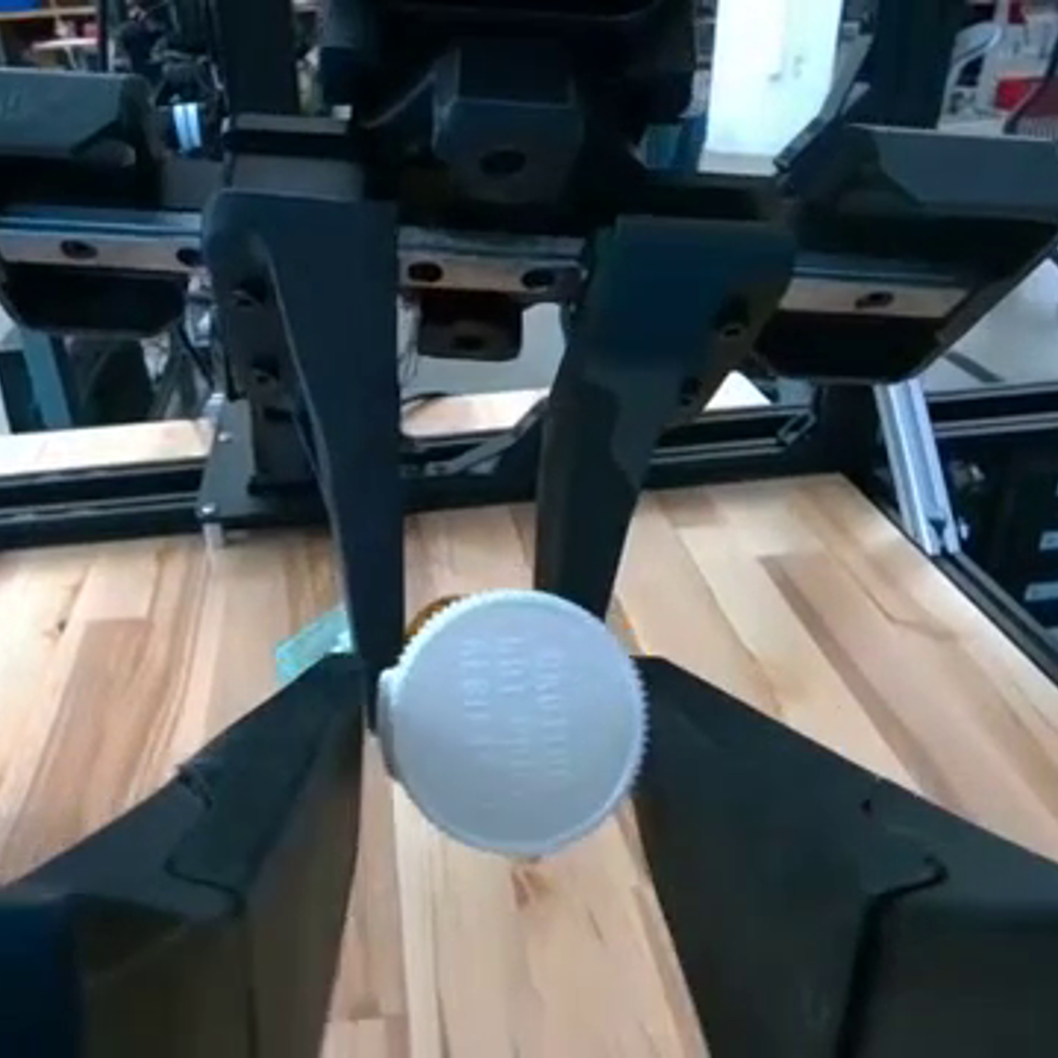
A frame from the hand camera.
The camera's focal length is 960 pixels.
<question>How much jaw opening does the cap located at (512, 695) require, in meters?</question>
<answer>0.027 m</answer>
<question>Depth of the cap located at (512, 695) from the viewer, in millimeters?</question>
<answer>96 mm</answer>
